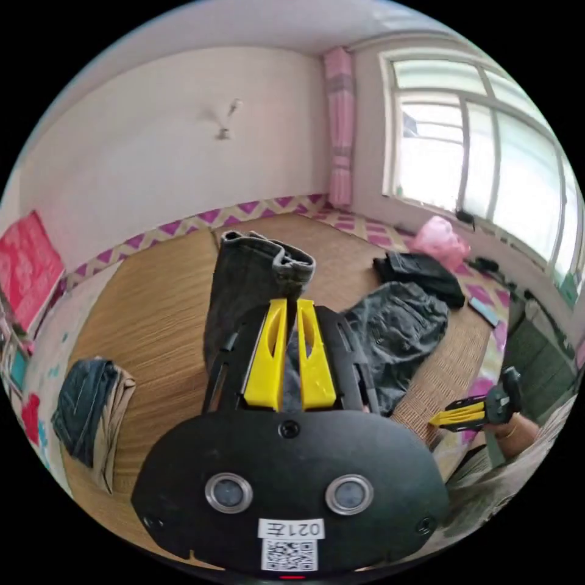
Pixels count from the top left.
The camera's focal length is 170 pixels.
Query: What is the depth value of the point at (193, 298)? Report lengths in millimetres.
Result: approximately 838 mm
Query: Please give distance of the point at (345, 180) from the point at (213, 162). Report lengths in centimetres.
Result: approximately 190.4 cm
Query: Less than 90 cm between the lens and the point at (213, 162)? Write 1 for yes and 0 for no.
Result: 0
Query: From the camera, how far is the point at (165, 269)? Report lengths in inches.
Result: approximately 44.8 in
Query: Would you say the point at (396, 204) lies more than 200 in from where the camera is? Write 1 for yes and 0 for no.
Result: 0
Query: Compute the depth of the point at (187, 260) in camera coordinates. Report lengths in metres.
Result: approximately 1.229 m
